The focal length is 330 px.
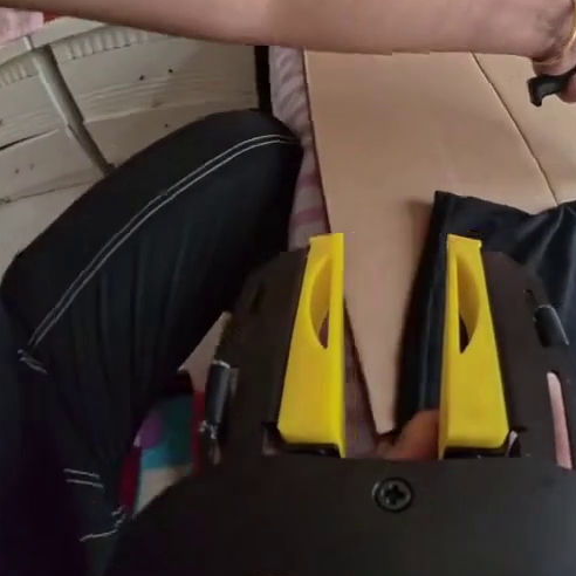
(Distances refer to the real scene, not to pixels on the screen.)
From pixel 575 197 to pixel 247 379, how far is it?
0.433 meters

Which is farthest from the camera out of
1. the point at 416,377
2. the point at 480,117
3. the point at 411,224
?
the point at 480,117

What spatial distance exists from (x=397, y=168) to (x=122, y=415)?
1.246ft

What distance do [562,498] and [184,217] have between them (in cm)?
32.6

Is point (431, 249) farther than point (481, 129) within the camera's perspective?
No

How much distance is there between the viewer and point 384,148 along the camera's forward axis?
30.6 cm

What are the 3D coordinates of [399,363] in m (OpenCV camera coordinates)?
(0.083, 0.060, 0.240)

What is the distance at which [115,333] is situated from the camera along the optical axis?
311 mm

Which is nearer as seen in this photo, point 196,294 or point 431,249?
point 431,249

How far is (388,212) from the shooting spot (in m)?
0.282

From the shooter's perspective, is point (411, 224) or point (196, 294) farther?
point (196, 294)

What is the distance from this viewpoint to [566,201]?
0.928ft

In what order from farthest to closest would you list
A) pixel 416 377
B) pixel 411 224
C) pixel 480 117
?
pixel 480 117 → pixel 411 224 → pixel 416 377

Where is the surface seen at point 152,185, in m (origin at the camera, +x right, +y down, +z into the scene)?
(-0.140, -0.095, 0.314)

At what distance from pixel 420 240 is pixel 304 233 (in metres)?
0.112

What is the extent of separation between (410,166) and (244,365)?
0.290m

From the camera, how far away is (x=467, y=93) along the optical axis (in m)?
0.340

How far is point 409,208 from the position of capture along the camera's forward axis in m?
0.282

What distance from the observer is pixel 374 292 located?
25.8cm

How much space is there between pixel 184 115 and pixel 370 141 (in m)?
0.741

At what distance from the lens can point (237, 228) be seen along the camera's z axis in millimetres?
330

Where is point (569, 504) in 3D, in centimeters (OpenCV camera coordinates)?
(4.2, 3.9, 3.5)

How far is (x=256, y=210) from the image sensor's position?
1.088ft
